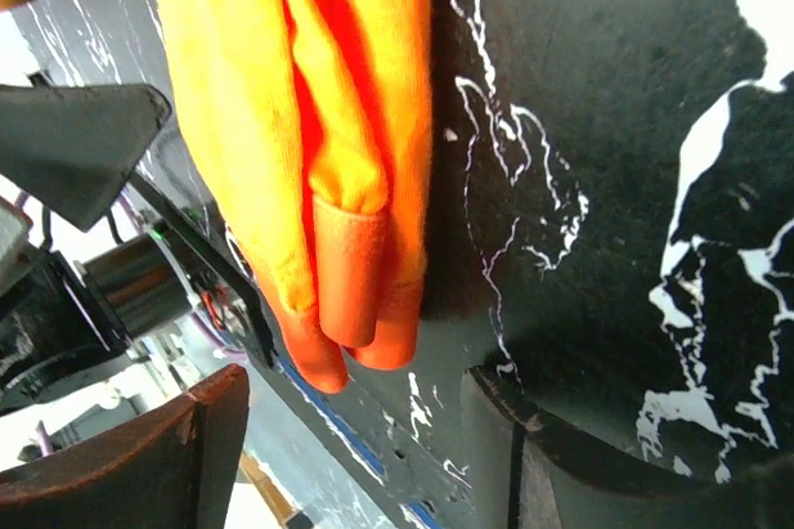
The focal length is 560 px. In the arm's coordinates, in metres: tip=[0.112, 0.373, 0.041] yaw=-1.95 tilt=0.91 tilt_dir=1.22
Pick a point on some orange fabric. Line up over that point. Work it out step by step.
Orange fabric: at (299, 74)
Where the gripper would land: (375, 362)
Gap right in the picture ≈ -0.017 m
Gap up in the picture ≈ 0.076 m
Picture right, in the arm's axes = (cos(yaw), sin(yaw)) = (cos(-1.95), sin(-1.95)) = (-0.370, -0.929)
Picture up, in the arm's axes = (-sin(yaw), cos(yaw)) = (0.929, -0.370)
Move = gap right × picture right + gap up × picture up = -0.017 × (-0.370, -0.929) + 0.076 × (0.929, -0.370) = (0.077, -0.012) m
Target = tip + move = (0.112, 0.373) + (0.077, -0.012) = (0.189, 0.361) m
Length of the move = √(0.077² + (-0.012)²) = 0.078 m
Lined up before the move (within 0.02 m)? 0.078 ≥ 0.02, so no
